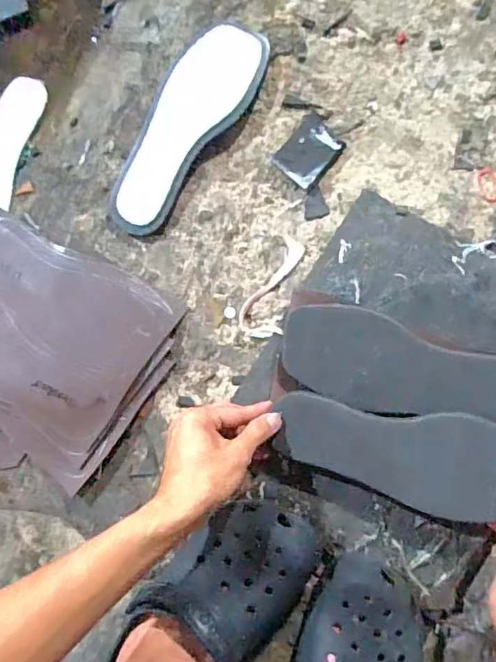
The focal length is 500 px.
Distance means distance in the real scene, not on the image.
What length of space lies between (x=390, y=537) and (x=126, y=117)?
51.2cm

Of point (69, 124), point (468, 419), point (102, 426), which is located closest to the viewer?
point (468, 419)

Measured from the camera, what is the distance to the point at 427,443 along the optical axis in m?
0.470

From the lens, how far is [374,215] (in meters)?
0.509

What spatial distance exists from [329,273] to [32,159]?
38.6 cm

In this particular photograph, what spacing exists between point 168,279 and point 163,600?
1.025 ft

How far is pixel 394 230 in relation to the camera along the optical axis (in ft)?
1.643

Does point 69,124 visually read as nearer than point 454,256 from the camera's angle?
No

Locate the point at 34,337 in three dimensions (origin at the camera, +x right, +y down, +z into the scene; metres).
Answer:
(-0.222, 0.007, 0.528)

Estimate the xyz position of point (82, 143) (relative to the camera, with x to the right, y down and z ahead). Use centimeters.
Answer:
(-18.7, -21.1, 57.8)

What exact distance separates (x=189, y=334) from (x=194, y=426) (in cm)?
13.2

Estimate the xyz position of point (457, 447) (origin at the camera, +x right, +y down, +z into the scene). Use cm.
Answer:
(19.5, 10.9, 46.4)

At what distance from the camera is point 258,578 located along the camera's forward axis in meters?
0.441

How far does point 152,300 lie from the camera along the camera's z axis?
53.0cm

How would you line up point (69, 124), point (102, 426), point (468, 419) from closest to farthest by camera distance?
point (468, 419)
point (102, 426)
point (69, 124)

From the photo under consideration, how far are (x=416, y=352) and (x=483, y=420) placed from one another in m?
0.086

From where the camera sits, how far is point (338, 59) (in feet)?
1.787

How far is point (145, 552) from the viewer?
37.5 cm

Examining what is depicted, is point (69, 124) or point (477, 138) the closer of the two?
point (477, 138)

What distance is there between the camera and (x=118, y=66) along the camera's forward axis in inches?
23.04

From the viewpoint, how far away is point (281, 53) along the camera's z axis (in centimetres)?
54.2

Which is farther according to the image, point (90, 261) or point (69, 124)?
point (69, 124)

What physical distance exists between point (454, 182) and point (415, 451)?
275 millimetres
